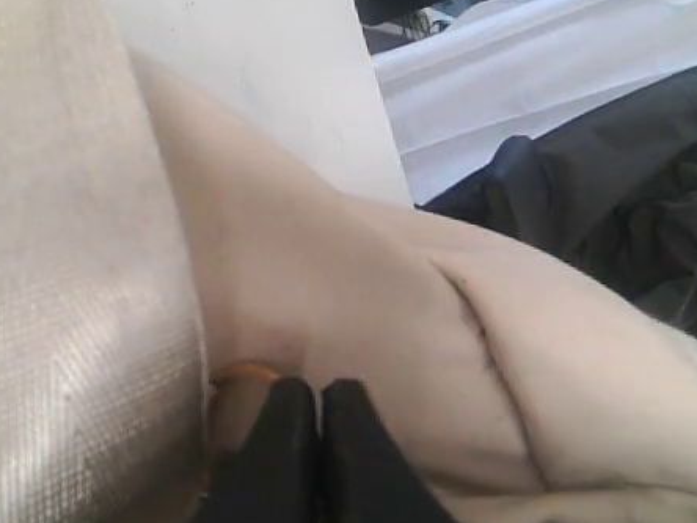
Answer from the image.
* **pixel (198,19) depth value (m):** 0.36
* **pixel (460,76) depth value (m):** 2.02
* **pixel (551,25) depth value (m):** 1.97
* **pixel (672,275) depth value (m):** 0.94
